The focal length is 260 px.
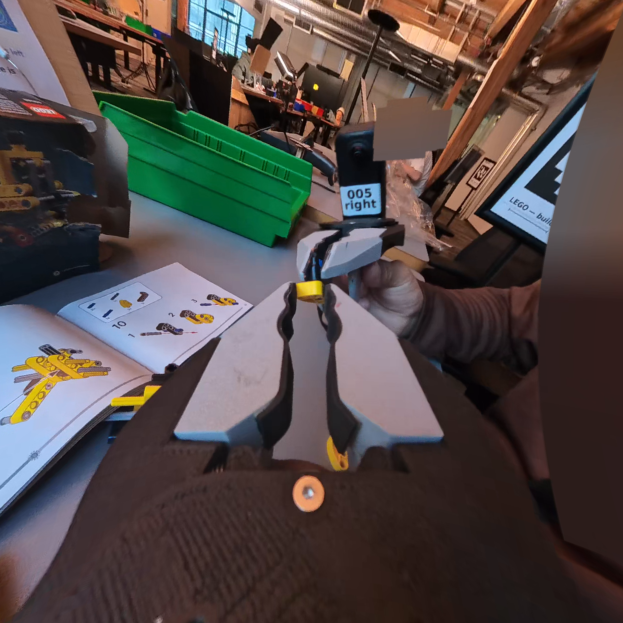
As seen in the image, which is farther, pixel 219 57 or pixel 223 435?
pixel 219 57

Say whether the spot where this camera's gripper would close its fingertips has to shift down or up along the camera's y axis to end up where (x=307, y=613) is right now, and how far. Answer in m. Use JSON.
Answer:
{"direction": "down", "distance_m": 0.058}

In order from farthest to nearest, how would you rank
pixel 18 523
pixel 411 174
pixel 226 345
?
pixel 411 174
pixel 18 523
pixel 226 345

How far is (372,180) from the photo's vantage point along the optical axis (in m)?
0.249

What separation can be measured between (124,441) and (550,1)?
412.4cm

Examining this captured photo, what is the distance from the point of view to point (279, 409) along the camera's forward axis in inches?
2.81

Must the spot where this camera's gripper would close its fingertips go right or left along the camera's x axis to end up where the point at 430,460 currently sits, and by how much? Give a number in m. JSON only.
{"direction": "right", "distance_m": 0.027}

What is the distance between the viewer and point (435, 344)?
311 millimetres

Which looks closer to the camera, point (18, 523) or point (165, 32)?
point (18, 523)

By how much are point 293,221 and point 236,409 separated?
37.3cm

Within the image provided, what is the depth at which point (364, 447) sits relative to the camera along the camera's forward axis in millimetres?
70

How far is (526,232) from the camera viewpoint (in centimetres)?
62.9

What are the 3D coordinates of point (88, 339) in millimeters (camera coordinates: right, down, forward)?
(-154, 20, 180)

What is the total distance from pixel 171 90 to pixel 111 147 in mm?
2865

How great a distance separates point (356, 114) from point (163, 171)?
5.629 meters

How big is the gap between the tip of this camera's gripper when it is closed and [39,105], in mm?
212

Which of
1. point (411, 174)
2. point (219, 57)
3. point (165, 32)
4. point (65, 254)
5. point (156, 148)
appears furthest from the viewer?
point (165, 32)

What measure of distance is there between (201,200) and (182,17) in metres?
7.117

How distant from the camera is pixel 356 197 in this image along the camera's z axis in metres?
0.264

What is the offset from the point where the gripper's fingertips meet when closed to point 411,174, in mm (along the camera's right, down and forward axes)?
(746, -1007, 1800)

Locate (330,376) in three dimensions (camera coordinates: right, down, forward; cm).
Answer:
(0.6, 2.0, 8.0)

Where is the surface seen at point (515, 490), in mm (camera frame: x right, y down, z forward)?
(42, 37, 54)

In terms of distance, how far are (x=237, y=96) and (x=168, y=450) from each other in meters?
1.295

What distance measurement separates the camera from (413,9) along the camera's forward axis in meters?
4.633

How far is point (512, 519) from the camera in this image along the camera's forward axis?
0.050 m

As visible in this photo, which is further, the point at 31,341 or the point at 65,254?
the point at 65,254

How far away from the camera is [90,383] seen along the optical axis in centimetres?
14.8
